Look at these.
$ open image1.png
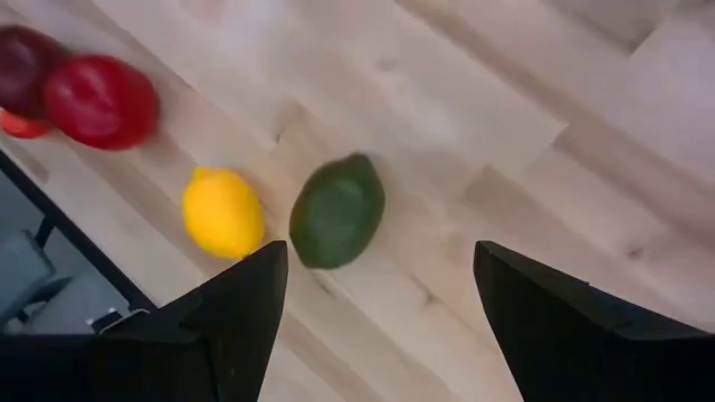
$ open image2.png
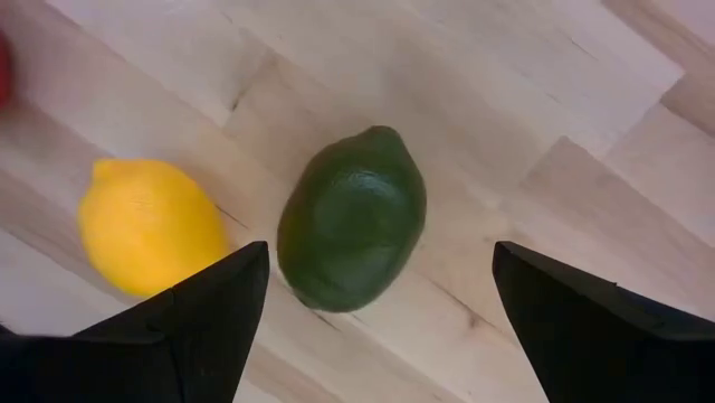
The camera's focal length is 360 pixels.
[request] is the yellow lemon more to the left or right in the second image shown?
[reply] left
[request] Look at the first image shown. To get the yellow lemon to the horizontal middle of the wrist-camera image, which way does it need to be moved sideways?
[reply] right
